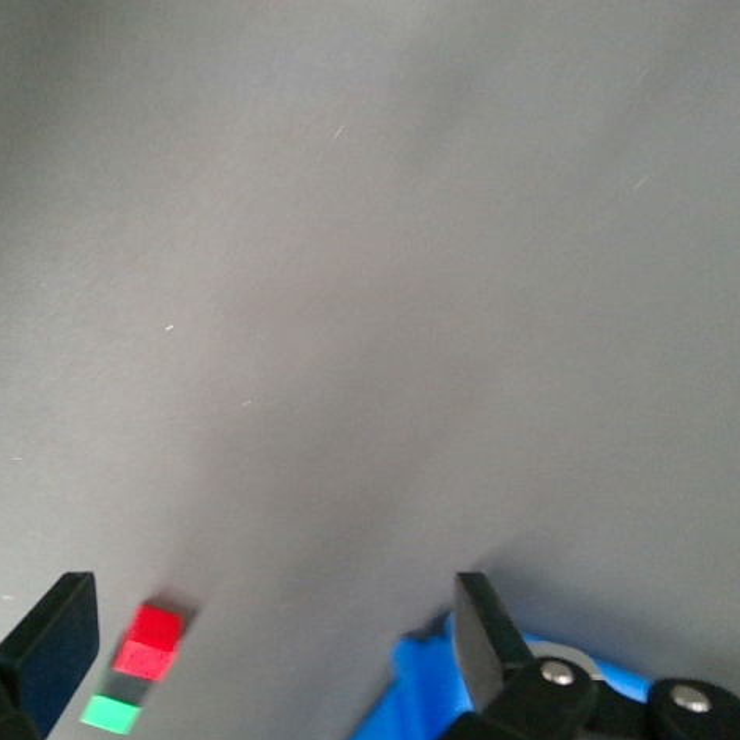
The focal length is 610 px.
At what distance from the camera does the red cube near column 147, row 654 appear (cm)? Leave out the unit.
44.2

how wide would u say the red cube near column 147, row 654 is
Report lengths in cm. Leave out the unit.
3.8

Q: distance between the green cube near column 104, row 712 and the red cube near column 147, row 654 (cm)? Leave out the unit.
10.0

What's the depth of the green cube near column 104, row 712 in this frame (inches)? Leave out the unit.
19.4

